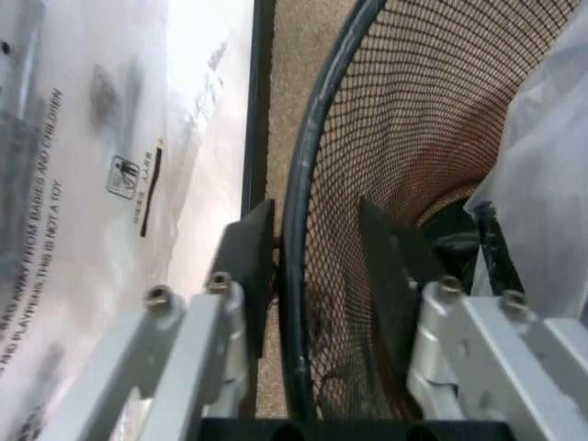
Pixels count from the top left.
(1) Tell me the distance between the camera and the spot at <159, 188>. Give it in inches.
Solution: 6.5
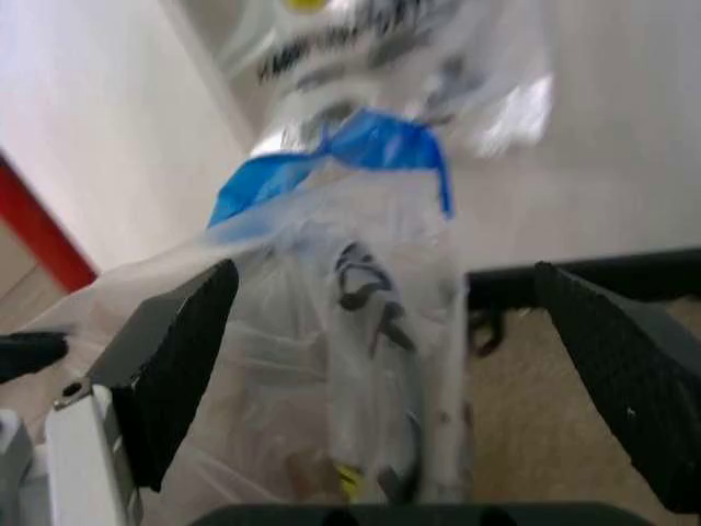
(2) Tell me the distance between the camera and the spot at <280, 164>. Give it in inches.
Solution: 8.8
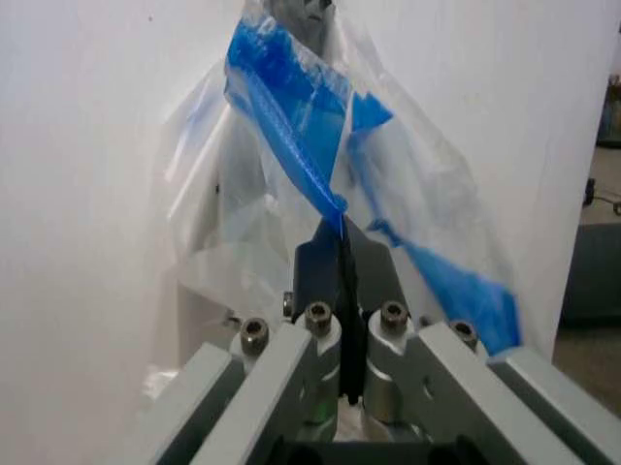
(3) Tell me the distance between the camera and the spot at <139, 85>. Give it in inches.
Solution: 10.7
